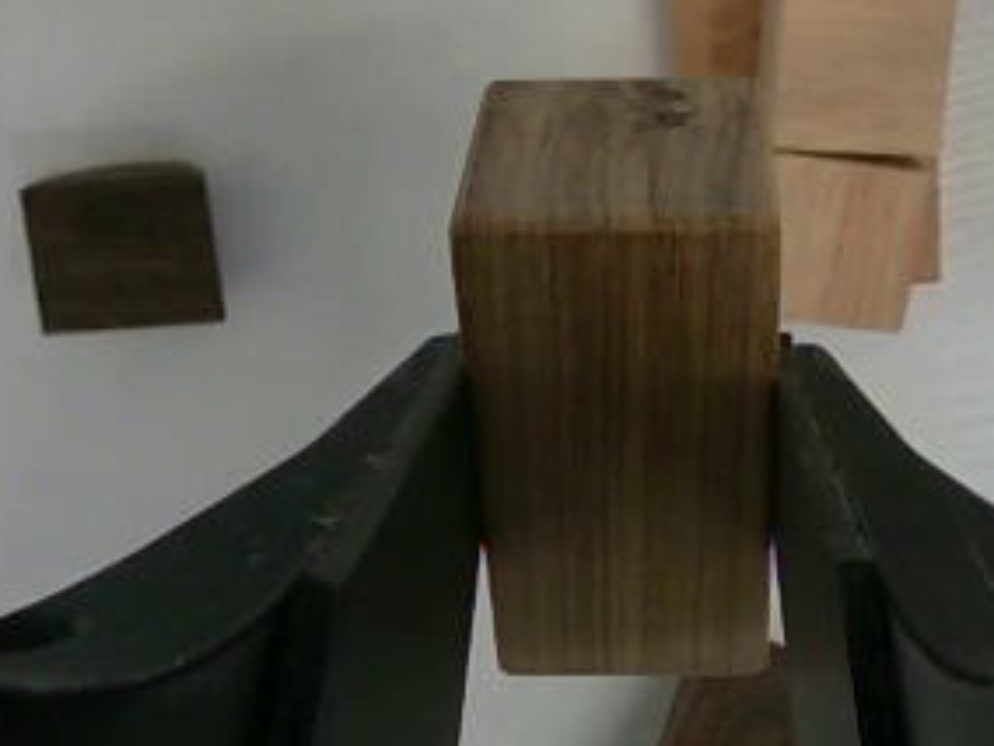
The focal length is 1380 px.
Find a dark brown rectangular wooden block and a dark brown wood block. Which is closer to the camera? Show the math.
Dark brown rectangular wooden block: pixel (617, 204), depth ~ 12.3 cm
Dark brown wood block: pixel (120, 232), depth ~ 26.1 cm
Compare the depths: 12.3 < 26.1
Closer to the camera: dark brown rectangular wooden block
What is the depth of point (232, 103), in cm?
27.2
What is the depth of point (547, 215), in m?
0.123
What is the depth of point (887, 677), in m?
0.062
